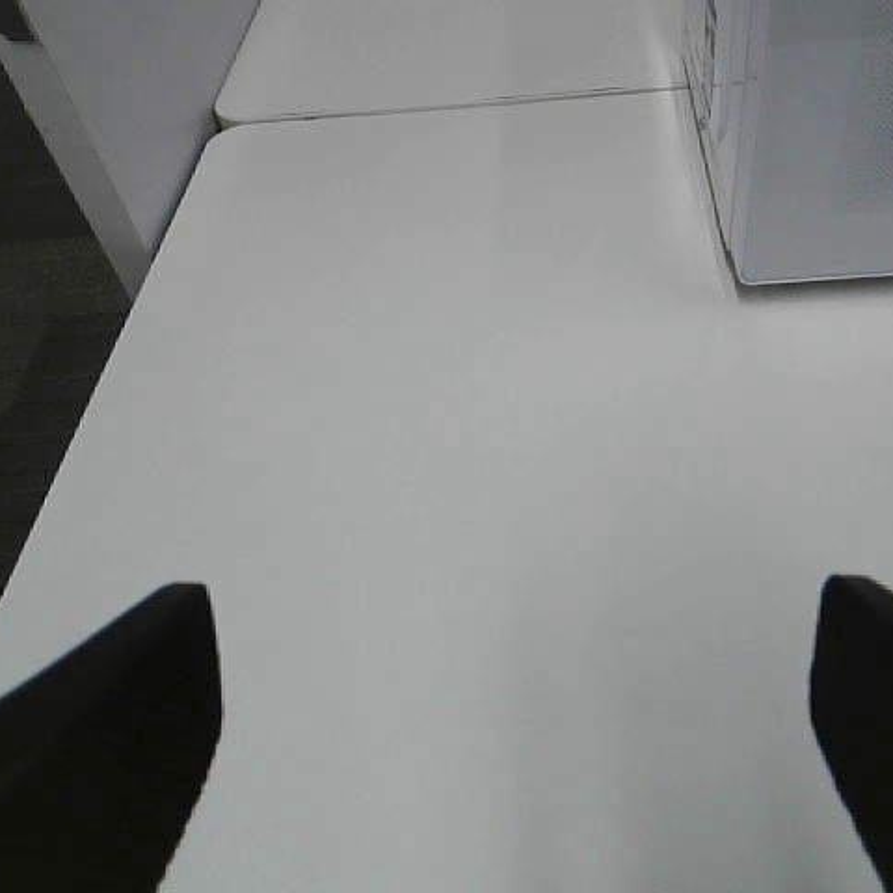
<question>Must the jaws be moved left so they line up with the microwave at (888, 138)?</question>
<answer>no</answer>
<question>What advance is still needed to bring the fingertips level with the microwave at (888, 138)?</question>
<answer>Close to 33.7 cm.</answer>
